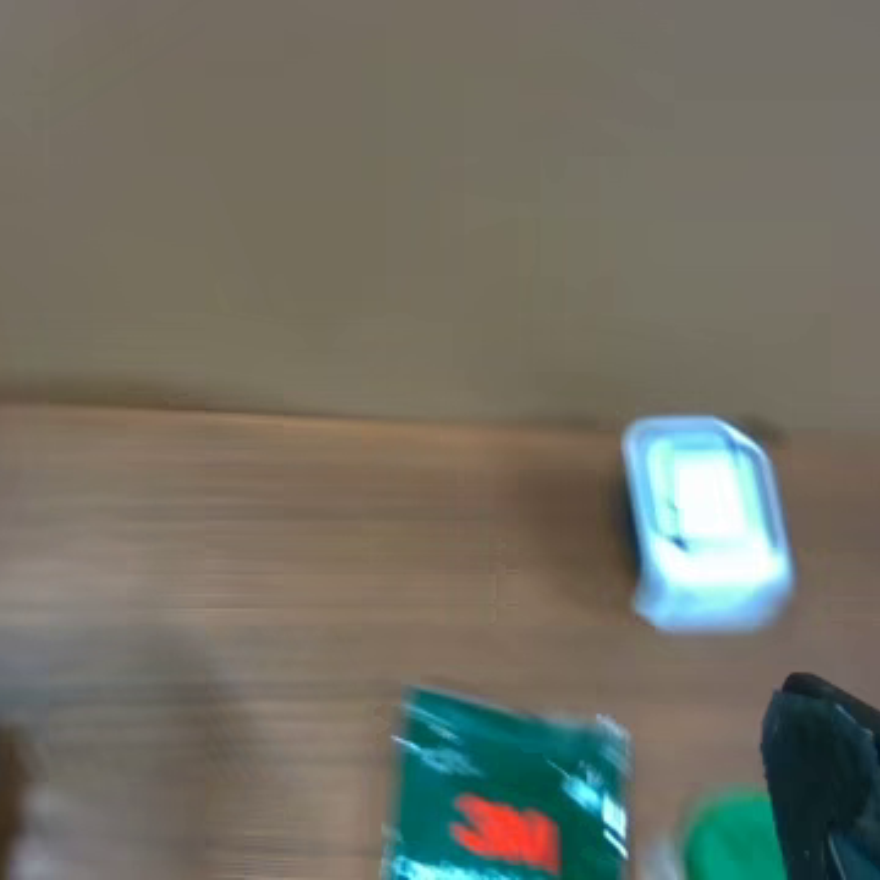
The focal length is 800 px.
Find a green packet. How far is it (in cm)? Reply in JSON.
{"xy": [512, 805], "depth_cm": 46.7}
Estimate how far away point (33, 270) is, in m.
0.562
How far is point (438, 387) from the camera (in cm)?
64.3
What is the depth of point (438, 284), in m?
0.559
